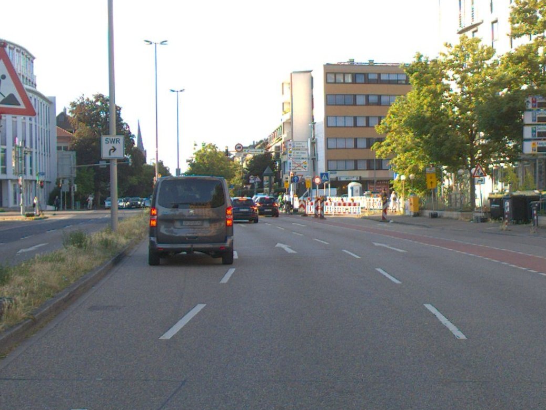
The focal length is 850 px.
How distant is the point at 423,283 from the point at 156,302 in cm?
479

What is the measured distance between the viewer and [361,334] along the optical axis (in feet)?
30.4

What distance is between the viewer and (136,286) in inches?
567

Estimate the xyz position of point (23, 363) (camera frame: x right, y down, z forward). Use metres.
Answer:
(-2.26, 1.38, 7.98)

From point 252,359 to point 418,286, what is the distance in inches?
257

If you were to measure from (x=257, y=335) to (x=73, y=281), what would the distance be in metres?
5.32

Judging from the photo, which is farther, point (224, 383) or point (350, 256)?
point (350, 256)

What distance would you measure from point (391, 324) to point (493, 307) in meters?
2.14

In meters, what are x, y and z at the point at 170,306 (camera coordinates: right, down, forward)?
(-1.40, 1.32, 11.78)

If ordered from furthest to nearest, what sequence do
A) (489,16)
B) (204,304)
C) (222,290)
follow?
(489,16), (222,290), (204,304)

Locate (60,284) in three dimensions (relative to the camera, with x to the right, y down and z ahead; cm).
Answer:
(-310, 112, 1281)

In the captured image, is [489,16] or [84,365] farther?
[489,16]

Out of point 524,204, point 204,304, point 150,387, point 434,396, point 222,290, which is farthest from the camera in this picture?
point 524,204

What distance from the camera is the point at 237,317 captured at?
1077 centimetres

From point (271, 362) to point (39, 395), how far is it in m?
2.06

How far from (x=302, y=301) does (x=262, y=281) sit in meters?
3.00

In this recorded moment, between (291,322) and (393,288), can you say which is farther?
(393,288)

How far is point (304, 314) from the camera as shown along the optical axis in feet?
36.0

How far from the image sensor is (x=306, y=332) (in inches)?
367

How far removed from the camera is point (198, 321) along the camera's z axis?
33.9 feet

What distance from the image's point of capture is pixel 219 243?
18.1 m

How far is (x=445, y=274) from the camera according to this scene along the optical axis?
16087mm

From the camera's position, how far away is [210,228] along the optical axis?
18078mm
